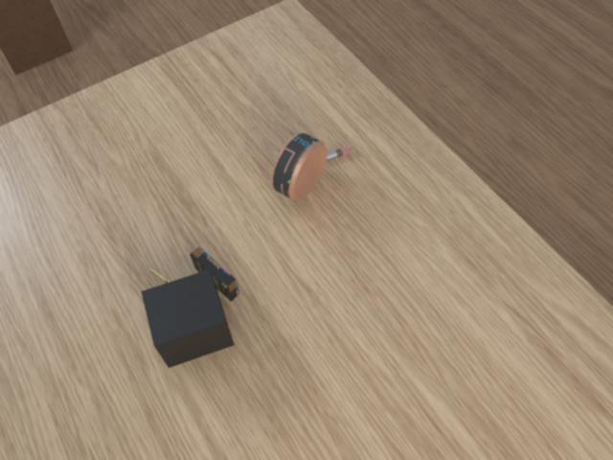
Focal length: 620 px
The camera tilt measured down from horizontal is 57 deg.
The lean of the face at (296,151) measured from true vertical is 78 deg.
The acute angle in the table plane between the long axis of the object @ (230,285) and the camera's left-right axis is 44 deg.
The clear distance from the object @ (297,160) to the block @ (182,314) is 149 millimeters.
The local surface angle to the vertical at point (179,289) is 90 deg.
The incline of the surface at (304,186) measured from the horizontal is 90 deg.
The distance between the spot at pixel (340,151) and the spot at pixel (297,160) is 115 millimeters.
